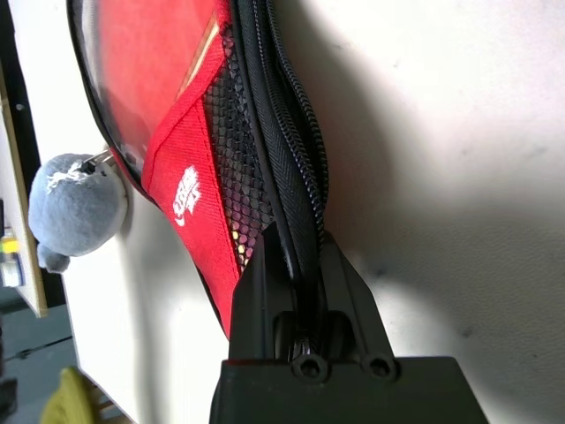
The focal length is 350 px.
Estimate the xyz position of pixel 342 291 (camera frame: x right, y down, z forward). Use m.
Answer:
(0.018, 0.022, 0.095)

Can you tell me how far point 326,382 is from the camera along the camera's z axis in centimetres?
6.2

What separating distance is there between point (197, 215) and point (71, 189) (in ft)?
0.565

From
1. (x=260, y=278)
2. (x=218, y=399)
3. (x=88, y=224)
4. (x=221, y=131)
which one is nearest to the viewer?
(x=218, y=399)

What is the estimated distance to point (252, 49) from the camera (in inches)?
4.53

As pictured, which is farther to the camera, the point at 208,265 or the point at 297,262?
the point at 208,265

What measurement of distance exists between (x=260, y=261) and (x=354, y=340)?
0.116ft

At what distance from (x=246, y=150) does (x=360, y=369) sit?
0.293 feet

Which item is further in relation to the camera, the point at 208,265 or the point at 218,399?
the point at 208,265

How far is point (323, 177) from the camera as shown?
0.114 metres

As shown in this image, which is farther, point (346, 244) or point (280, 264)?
point (346, 244)

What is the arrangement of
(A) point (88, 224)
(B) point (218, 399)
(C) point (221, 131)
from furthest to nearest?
(A) point (88, 224), (C) point (221, 131), (B) point (218, 399)

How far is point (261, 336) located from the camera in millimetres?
80

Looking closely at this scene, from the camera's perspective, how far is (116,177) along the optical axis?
300 millimetres

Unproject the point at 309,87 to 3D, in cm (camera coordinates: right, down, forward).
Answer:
(1.3, -5.2, 14.4)

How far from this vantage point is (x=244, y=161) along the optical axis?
0.434 feet

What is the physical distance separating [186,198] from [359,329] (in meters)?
0.109

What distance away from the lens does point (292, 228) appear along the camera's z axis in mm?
101

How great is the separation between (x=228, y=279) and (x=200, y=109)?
0.252 ft

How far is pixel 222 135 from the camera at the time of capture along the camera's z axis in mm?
145

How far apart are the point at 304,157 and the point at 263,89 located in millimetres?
26

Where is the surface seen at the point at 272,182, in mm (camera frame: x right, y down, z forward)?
(-2, -9, 105)

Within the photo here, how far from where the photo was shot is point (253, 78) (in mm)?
113
